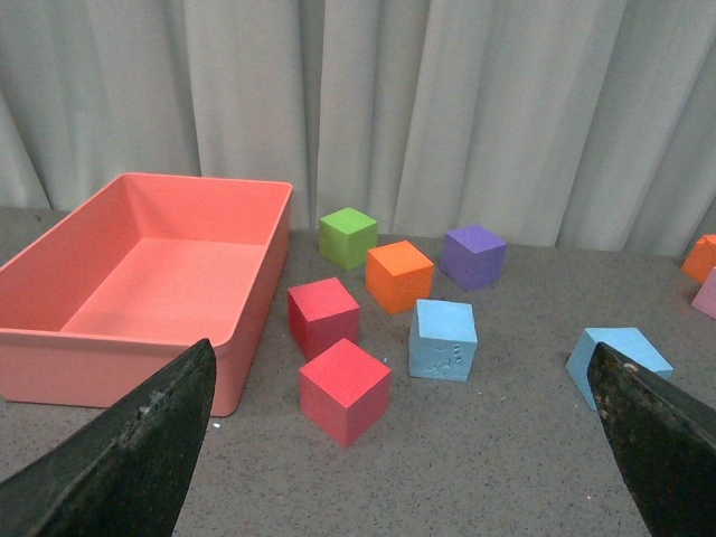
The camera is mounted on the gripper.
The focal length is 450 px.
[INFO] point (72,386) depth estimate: 393 mm
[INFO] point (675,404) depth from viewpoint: 77 mm
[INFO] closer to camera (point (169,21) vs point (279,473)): point (279,473)
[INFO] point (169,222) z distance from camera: 659 mm
